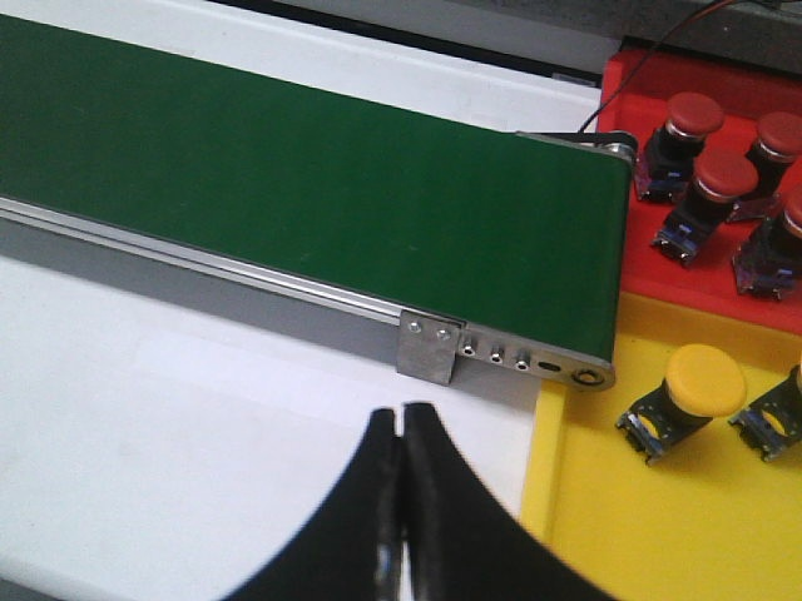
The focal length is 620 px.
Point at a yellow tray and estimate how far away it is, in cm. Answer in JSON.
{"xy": [703, 525], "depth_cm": 33.4}
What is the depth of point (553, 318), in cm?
32.4
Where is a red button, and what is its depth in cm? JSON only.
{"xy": [694, 113], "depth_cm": 41.0}
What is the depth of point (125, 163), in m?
0.370
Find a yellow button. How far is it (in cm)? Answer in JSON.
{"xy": [706, 381], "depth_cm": 29.7}
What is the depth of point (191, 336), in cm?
38.7
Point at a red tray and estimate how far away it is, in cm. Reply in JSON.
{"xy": [747, 94], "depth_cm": 50.9}
